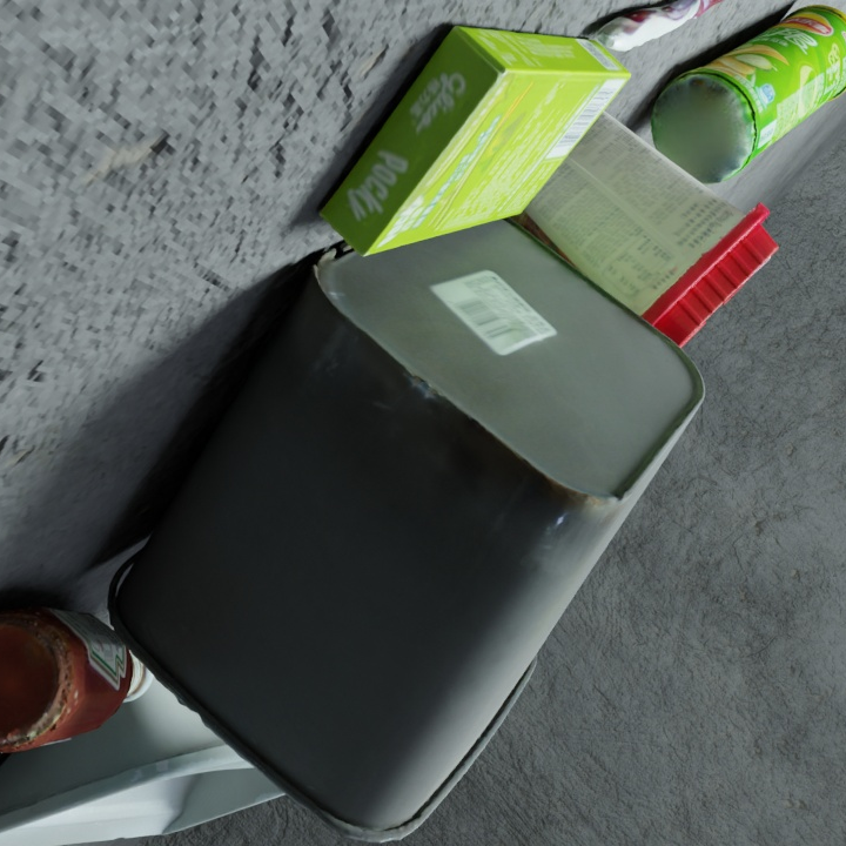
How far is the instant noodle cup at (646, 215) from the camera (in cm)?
58.6
